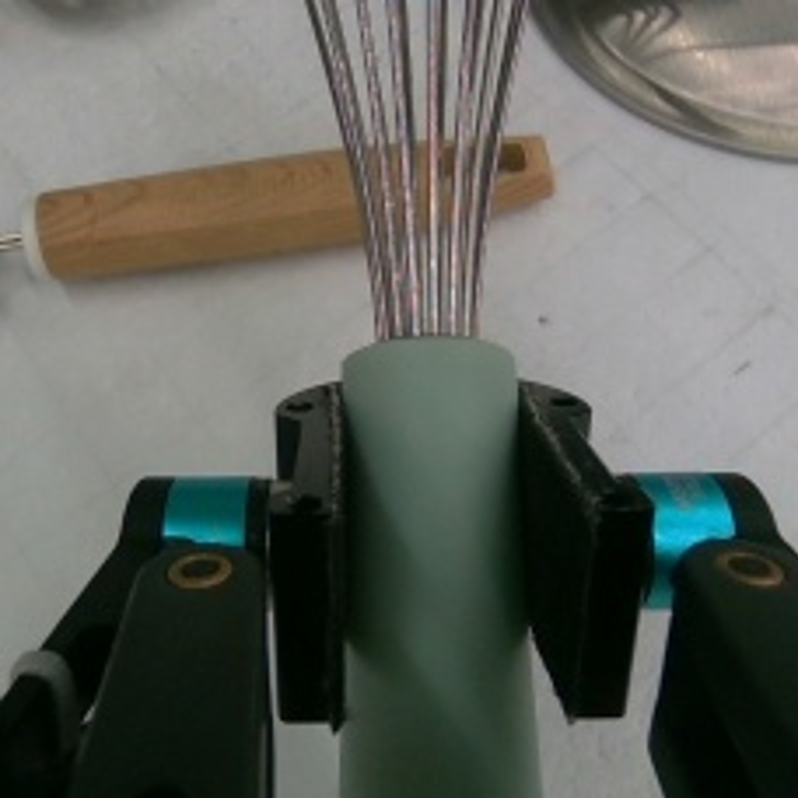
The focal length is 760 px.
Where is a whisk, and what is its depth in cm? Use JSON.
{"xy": [446, 561], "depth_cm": 8.2}
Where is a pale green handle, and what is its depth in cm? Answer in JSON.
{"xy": [442, 775], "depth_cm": 8.0}
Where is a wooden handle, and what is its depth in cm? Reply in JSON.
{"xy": [257, 208], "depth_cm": 16.8}
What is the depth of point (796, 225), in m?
0.18
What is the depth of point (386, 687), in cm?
8.2
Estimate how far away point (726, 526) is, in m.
0.08
